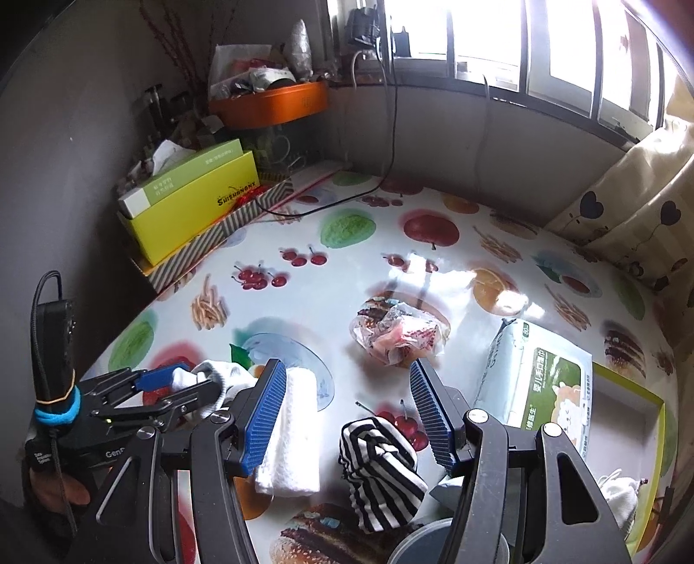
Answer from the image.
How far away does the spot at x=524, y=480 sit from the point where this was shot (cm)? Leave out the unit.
5.5
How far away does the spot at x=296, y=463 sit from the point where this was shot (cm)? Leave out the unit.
15.8
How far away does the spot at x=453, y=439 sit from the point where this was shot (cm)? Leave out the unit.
6.9
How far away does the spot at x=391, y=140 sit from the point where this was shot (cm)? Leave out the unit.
48.9
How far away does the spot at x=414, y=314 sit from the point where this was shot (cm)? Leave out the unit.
25.6
